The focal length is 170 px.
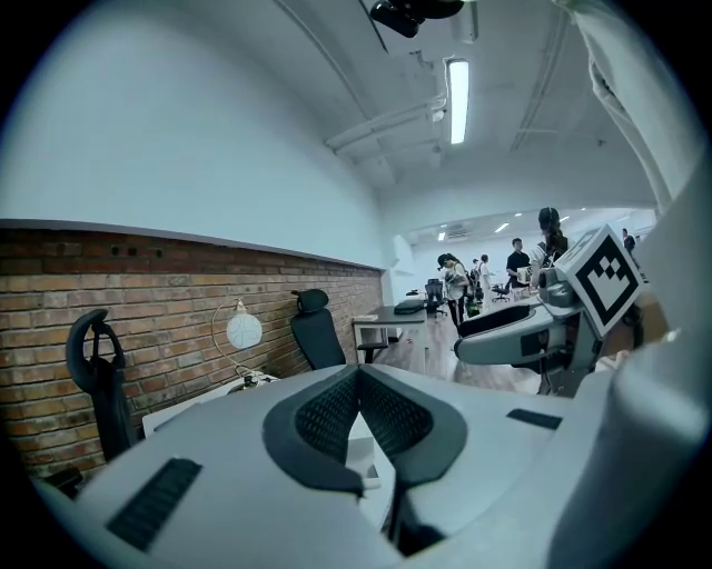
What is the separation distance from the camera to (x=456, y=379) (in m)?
1.57

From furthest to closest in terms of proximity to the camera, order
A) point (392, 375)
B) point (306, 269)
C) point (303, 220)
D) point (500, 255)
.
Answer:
point (500, 255), point (306, 269), point (303, 220), point (392, 375)

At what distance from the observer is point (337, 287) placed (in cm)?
171.3

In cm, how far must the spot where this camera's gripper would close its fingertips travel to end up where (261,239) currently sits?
92.7

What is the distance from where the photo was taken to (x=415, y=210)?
288.7cm

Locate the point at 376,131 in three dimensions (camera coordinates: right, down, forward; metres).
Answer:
(0.199, -1.656, 1.428)

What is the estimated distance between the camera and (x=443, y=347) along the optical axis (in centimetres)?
248.3

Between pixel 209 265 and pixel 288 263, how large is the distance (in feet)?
1.76

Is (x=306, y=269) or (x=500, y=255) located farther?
(x=500, y=255)

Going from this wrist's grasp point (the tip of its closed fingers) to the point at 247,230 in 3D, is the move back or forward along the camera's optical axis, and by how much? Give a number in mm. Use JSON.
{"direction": "forward", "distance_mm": 629}

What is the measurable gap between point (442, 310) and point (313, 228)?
14.463ft

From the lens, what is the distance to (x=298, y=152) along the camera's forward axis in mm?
1119

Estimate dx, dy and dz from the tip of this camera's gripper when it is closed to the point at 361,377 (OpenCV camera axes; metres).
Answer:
(-0.006, 0.005, -0.011)

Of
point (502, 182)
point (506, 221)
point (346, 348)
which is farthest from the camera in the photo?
point (506, 221)

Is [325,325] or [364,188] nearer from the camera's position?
[325,325]

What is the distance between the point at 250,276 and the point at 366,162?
2.45m

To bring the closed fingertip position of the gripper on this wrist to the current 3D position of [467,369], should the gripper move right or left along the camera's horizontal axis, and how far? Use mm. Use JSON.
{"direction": "right", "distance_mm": 1318}

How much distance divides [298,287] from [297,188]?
0.74 m

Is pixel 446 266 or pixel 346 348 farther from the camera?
pixel 446 266

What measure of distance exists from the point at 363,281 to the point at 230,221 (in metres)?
1.83

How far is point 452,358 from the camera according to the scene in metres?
2.07

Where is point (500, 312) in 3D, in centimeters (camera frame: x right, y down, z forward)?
(18.3, 3.5, 17.8)

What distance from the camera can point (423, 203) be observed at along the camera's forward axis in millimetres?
2823

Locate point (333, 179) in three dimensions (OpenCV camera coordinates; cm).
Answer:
(-26.2, -112.9, 160.3)

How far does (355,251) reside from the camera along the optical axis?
189.9cm

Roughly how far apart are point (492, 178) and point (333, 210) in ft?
9.95

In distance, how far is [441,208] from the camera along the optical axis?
8.906 ft
